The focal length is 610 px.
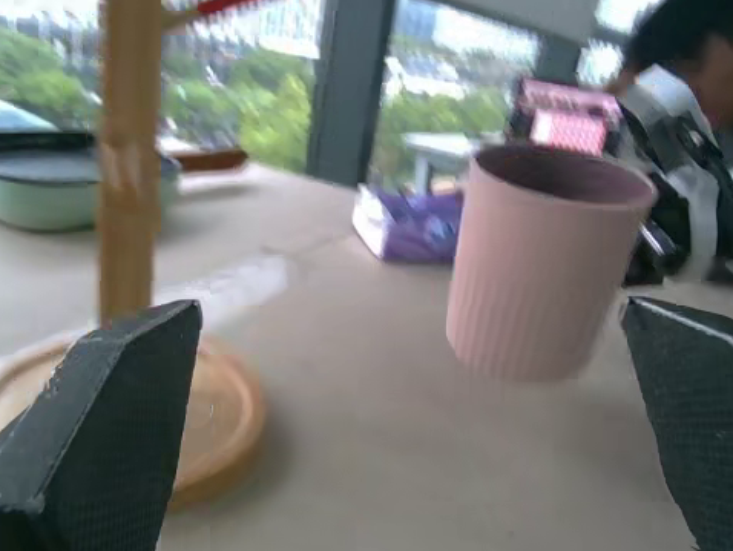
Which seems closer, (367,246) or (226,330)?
(226,330)

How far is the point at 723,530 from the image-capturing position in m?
0.07

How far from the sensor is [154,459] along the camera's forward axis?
7.7 cm

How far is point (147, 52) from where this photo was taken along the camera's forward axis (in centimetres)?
20.9

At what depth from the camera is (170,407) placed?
3.26 inches

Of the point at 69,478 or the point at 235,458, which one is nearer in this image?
the point at 69,478

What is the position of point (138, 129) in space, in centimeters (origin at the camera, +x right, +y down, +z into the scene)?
(-8.3, -5.3, 21.8)

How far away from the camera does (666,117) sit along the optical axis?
34.7cm

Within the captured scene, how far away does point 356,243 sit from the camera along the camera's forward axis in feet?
1.99

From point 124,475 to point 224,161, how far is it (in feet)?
2.33

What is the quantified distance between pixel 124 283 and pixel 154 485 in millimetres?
184

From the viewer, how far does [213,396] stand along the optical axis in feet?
0.94

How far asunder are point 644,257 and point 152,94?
28.2 centimetres

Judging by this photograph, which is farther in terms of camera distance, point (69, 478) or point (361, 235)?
point (361, 235)

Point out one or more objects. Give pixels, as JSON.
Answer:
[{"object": "mug", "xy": [542, 277]}]

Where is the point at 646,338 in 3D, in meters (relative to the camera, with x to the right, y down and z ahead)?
(0.043, 0.010, 0.093)

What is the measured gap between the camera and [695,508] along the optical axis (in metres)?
0.08

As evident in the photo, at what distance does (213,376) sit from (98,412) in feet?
0.81
